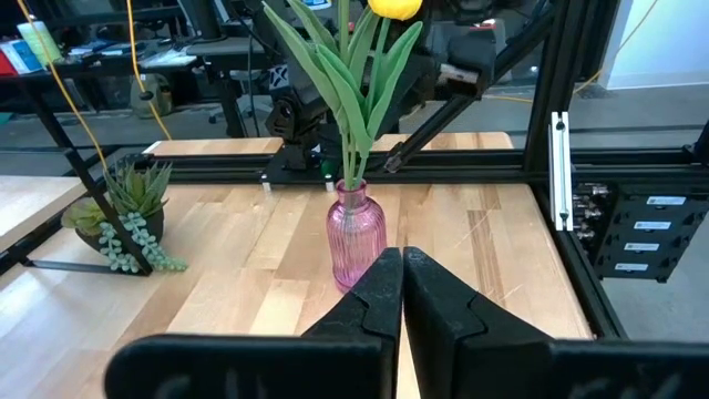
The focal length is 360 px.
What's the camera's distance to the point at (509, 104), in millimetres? Approx. 2716 millimetres
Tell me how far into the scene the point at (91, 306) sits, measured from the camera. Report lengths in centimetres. Approx. 42.2 centimetres
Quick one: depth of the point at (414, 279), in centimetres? Approx. 8.4 centimetres
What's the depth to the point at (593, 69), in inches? Approx. 115.8 inches
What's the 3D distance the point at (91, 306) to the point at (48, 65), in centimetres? Approx. 207.2 centimetres
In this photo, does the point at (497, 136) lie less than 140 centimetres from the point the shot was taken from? Yes
